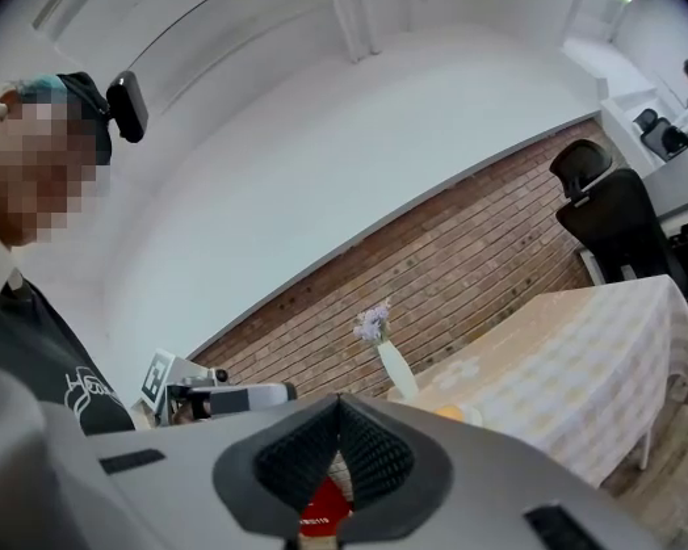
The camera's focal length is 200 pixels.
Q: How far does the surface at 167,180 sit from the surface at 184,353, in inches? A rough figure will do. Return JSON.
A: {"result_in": 66}
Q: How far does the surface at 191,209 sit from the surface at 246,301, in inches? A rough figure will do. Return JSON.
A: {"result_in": 38}
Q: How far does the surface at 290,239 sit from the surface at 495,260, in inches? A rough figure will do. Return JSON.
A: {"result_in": 42}
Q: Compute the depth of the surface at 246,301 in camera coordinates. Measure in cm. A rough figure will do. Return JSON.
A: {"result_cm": 103}
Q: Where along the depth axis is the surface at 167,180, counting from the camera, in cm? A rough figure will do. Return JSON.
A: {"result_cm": 149}
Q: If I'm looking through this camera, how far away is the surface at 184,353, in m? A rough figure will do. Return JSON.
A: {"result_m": 1.09}
